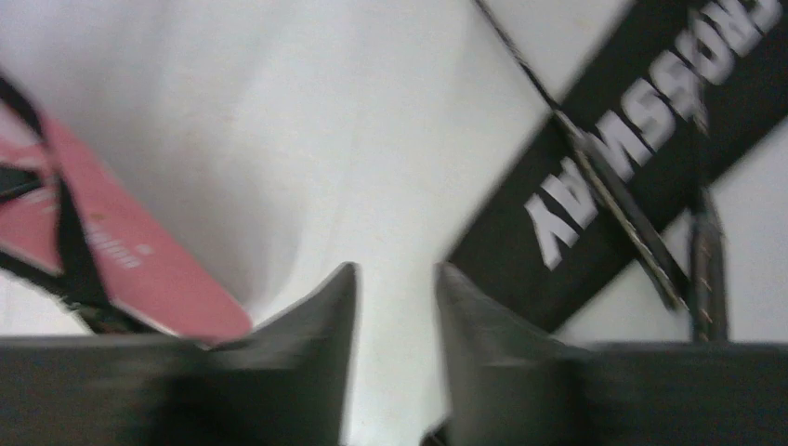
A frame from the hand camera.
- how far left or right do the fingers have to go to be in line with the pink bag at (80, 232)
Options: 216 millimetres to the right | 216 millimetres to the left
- 216 millimetres to the left
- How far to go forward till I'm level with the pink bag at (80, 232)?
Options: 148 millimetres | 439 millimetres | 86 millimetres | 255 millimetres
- 86 millimetres
